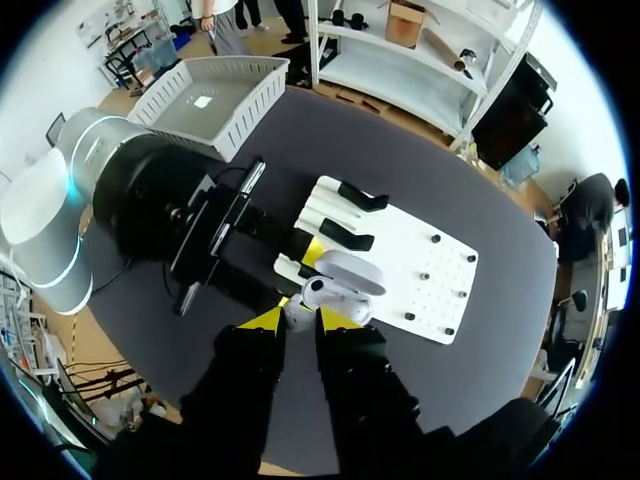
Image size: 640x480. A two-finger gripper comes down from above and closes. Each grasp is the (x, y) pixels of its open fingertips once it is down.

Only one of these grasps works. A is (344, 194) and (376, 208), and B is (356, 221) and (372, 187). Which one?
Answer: B

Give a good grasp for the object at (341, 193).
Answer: [[354, 213], [364, 189]]

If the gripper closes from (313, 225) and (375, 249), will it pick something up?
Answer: Yes

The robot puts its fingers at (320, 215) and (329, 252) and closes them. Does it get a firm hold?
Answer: No

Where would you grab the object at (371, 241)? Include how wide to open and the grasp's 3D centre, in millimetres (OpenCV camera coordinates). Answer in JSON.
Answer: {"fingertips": [[316, 222], [372, 252]], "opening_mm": 86, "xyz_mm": [49, 6, 278]}

